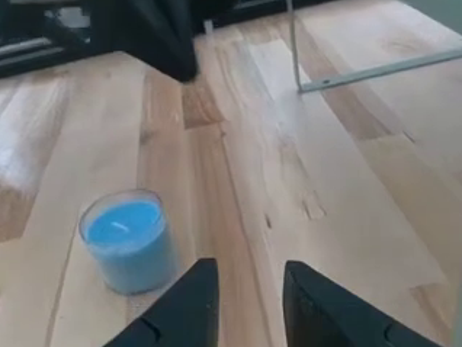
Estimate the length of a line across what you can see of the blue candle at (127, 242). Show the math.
True size ≈ 4.7 cm
Opposite edges: (89, 253), (169, 232)
Size in pixels = sqrt((169 - 89)^2 + (253 - 232)^2) = 83 px
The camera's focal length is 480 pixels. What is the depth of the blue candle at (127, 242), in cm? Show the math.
Depth = focal length * true size / size in pixels = 480 * 4.7 / 83 = 27.2 cm
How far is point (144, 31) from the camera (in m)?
0.286
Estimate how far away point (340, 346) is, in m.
0.070
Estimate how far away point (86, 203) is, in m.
0.379
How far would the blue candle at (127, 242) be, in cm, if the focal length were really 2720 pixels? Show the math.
Depth = focal length * true size / size in pixels = 2720 * 4.7 / 83 = 154.0 cm
